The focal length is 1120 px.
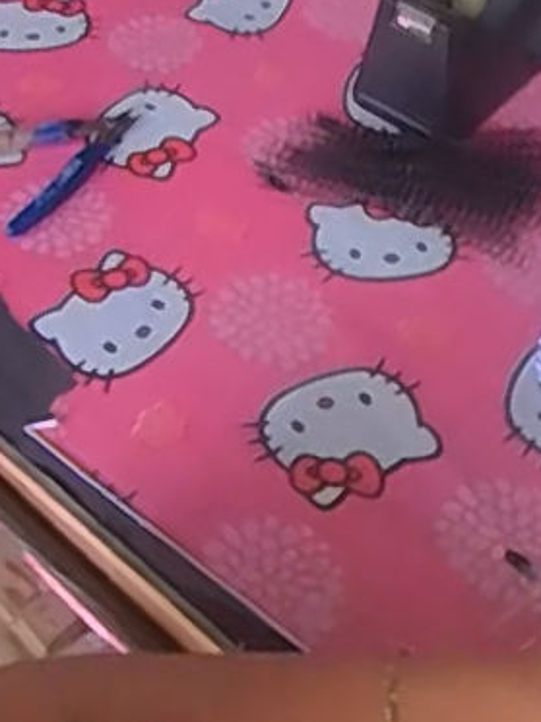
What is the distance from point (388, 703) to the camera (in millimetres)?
405

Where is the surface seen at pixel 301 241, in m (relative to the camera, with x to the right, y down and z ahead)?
(0.019, -0.072, 0.664)

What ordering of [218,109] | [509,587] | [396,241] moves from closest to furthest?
1. [509,587]
2. [396,241]
3. [218,109]

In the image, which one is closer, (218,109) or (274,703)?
(274,703)

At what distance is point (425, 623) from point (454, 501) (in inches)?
2.51

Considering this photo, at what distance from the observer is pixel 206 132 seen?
2.389 ft

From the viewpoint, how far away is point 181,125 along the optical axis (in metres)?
0.731

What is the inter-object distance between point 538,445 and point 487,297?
0.333 ft

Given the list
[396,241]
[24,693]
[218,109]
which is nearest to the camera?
[24,693]

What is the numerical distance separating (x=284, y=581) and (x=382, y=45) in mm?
342

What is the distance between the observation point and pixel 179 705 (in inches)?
15.96

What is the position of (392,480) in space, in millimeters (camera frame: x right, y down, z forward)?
(61, 58, 565)

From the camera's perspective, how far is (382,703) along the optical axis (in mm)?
402

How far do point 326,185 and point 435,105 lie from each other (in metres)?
0.085

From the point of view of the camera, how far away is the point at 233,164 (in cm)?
70.7

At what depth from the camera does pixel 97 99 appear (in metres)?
0.760

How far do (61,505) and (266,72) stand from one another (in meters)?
0.353

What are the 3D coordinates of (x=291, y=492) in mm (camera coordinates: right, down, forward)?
(11, 63, 560)

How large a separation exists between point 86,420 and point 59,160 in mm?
197

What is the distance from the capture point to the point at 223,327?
0.622 metres

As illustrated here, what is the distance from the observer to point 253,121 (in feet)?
2.404

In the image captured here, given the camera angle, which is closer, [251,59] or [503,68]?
[503,68]
